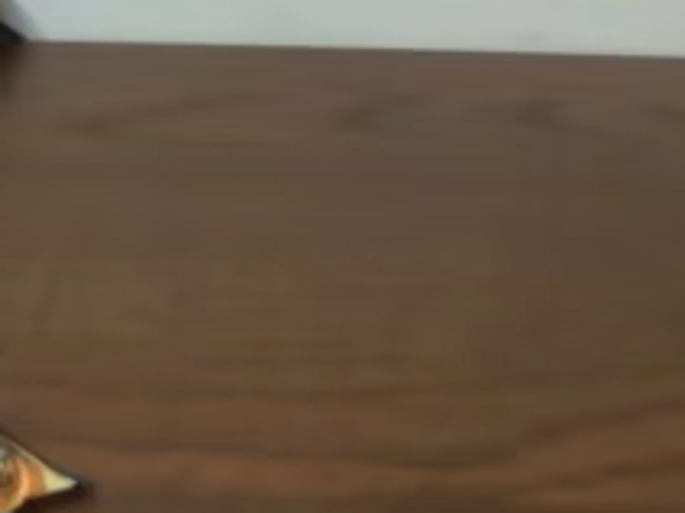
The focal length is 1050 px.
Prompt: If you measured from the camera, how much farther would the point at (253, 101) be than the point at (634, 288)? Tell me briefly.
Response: by 13.5 cm

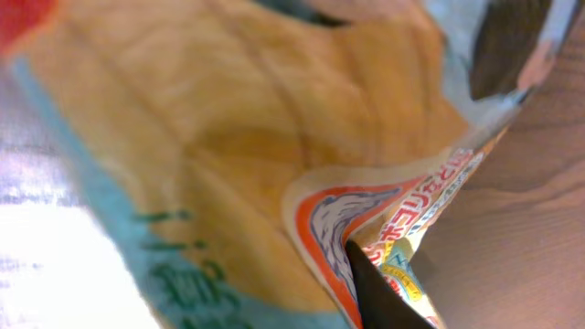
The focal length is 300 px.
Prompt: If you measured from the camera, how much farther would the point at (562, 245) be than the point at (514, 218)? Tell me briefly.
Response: by 4.8 cm

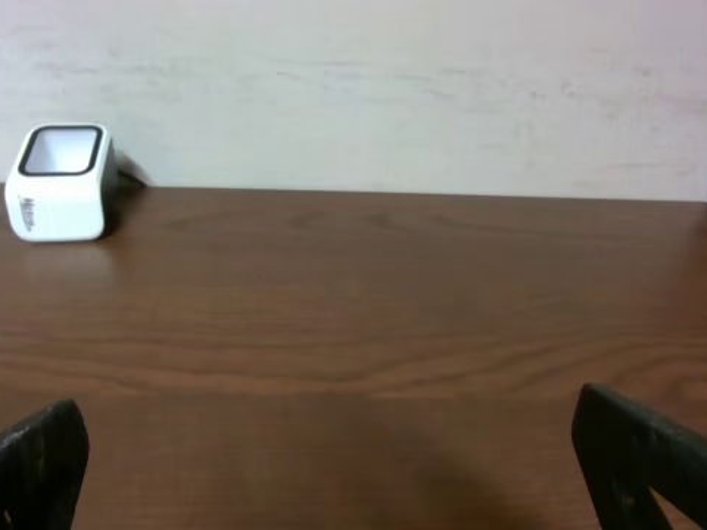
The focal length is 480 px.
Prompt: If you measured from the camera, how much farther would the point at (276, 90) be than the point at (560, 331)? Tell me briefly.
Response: by 14.1 cm

